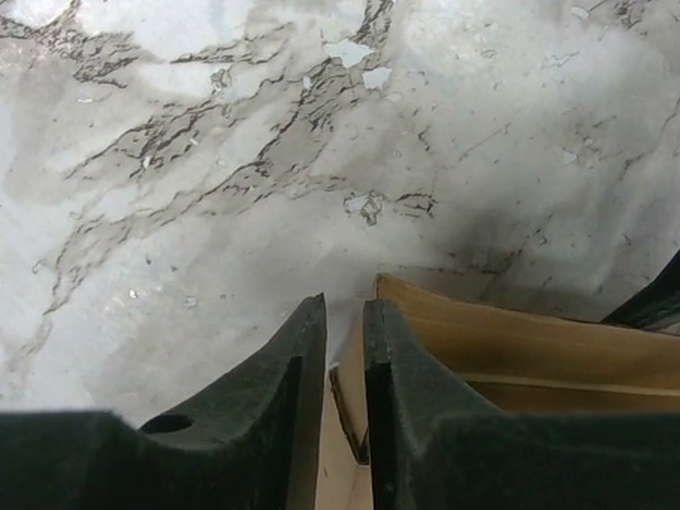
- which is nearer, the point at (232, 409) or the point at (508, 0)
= point at (232, 409)
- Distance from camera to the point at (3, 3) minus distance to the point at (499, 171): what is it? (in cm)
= -3.3
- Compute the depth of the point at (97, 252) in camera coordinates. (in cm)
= 17.5
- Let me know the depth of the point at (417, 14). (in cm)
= 16.8
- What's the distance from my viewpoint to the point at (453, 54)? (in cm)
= 17.3
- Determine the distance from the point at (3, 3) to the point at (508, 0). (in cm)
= 13.9
